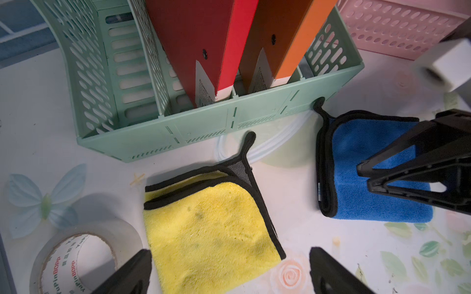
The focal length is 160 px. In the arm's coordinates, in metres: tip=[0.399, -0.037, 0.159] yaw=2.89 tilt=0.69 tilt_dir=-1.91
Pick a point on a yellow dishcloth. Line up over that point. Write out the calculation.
Yellow dishcloth: pixel (208, 229)
Spot straight below the gripper: (224, 216)
Error right in the image ~ -0.020 m
Error up in the image ~ -0.013 m
Image right, in the arm's axes = (cos(yaw), sin(yaw)) = (cos(2.89), sin(2.89)) = (-0.969, 0.249)
Image up, in the arm's axes = (-sin(yaw), cos(yaw)) = (-0.249, -0.969)
Move = error right * image right + error up * image up = -0.020 * (-0.969, 0.249) + (-0.013) * (-0.249, -0.969) = (0.023, 0.008) m
Target = tip + move = (0.399, -0.037) + (0.023, 0.008) = (0.422, -0.029) m
Distance to move = sqrt(0.023**2 + 0.008**2) = 0.024 m
Lined up before the move (within 0.02 m)? 0.024 >= 0.02, so no
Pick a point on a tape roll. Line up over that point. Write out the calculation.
Tape roll: pixel (50, 257)
Spot straight below the gripper: (224, 216)
Error right in the image ~ -0.190 m
Error up in the image ~ -0.033 m
Image right, in the arm's axes = (cos(yaw), sin(yaw)) = (cos(2.89), sin(2.89)) = (-0.969, 0.249)
Image up, in the arm's axes = (-sin(yaw), cos(yaw)) = (-0.249, -0.969)
Move = error right * image right + error up * image up = -0.190 * (-0.969, 0.249) + (-0.033) * (-0.249, -0.969) = (0.192, -0.015) m
Target = tip + move = (0.399, -0.037) + (0.192, -0.015) = (0.591, -0.052) m
Distance to move = sqrt(0.192**2 + (-0.015)**2) = 0.193 m
Lined up before the move (within 0.02 m)? 0.193 >= 0.02, so no
